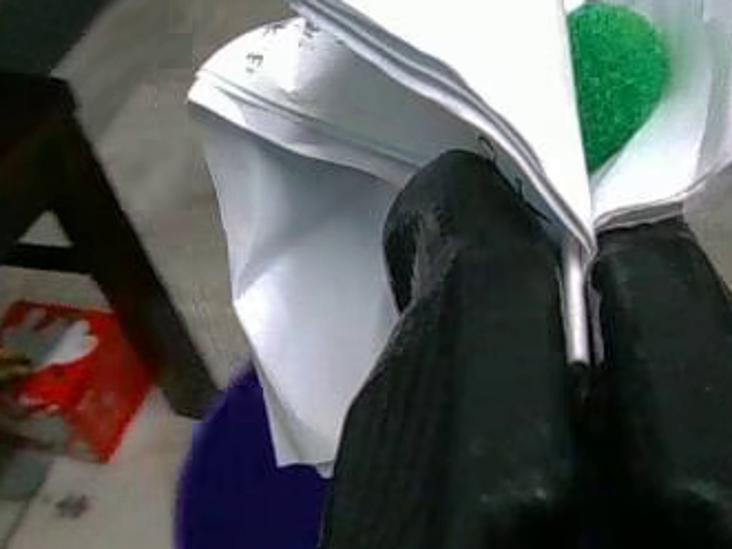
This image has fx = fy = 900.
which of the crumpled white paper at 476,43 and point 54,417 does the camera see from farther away point 54,417
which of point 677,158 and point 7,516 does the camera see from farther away point 7,516
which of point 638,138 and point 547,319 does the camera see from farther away point 638,138
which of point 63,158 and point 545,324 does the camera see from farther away point 63,158
